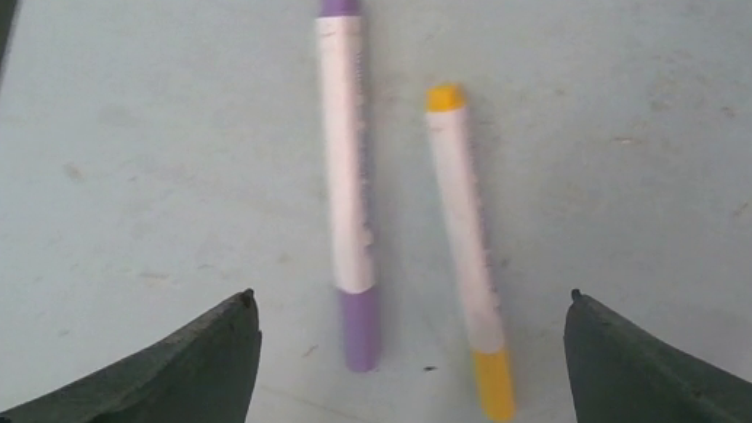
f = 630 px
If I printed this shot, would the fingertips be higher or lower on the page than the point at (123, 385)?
higher
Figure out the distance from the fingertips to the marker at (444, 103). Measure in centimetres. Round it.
7 centimeters
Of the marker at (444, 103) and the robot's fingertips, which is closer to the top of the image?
the marker at (444, 103)
